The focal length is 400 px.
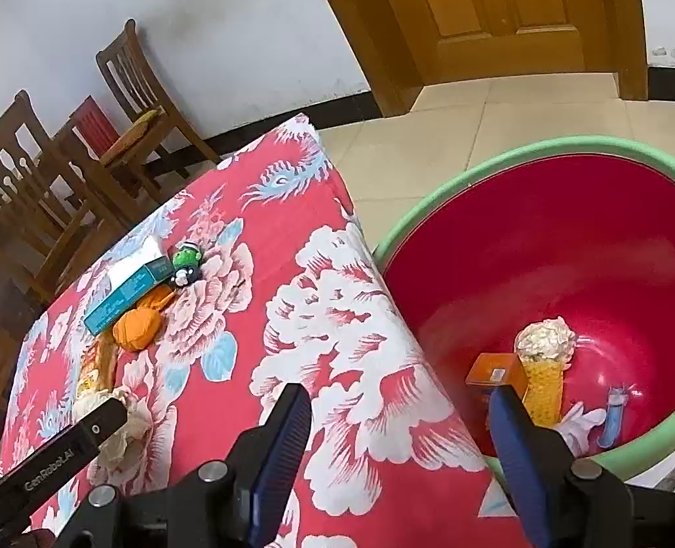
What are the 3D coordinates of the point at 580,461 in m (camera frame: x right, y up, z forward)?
(0.050, -0.040, 0.067)

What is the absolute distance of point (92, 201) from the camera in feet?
3.824

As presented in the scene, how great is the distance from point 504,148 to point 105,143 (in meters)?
2.224

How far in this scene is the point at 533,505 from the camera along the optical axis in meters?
0.067

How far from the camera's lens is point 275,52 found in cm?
145.0

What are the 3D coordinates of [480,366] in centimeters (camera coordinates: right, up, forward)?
(14.4, -9.5, 38.6)

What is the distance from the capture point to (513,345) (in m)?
0.413

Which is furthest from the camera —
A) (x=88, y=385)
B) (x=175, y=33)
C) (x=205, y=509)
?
(x=175, y=33)

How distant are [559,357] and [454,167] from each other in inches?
34.16

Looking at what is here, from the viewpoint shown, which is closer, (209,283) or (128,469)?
(128,469)

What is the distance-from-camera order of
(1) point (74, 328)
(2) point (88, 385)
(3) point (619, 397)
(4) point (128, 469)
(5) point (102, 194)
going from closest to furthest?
(4) point (128, 469) < (2) point (88, 385) < (3) point (619, 397) < (1) point (74, 328) < (5) point (102, 194)

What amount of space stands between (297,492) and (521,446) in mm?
129

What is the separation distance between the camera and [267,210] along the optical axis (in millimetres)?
341

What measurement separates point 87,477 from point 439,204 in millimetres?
365

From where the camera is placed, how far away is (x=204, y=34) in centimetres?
146.1

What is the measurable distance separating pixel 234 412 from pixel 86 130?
97.92 inches

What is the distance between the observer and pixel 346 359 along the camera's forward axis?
20.8 cm

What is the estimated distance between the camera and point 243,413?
0.716ft

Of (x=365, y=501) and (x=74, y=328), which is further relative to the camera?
(x=74, y=328)

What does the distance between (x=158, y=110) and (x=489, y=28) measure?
5.055ft

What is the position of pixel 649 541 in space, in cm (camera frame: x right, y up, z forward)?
(6.1, -5.5, 4.9)

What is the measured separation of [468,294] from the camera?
0.360 metres

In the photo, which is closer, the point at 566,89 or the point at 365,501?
the point at 365,501
